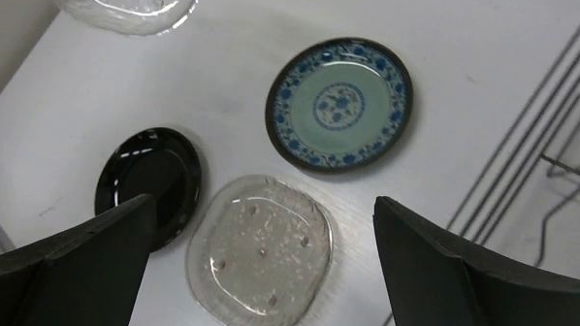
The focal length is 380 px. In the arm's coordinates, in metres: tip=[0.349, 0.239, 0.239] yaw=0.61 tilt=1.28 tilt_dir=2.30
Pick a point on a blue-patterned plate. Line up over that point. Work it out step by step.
Blue-patterned plate: at (339, 102)
Where the gripper would land: (364, 263)
Error right in the picture ≈ -0.012 m
Error up in the picture ≈ 0.161 m
Picture right, in the arm's axes = (cos(yaw), sin(yaw)) = (cos(0.61), sin(0.61)) = (0.820, 0.573)
Picture up, in the arm's axes = (-sin(yaw), cos(yaw)) = (-0.573, 0.820)
Move = error right * picture right + error up * picture up = -0.012 * (0.820, 0.573) + 0.161 * (-0.573, 0.820) = (-0.102, 0.125) m
New position = tip + move = (0.349, 0.239) + (-0.102, 0.125) = (0.247, 0.364) m
Length of the move = sqrt((-0.102)^2 + 0.125^2) = 0.161 m
Lined up to begin with (within 0.02 m)? 0.161 >= 0.02, so no
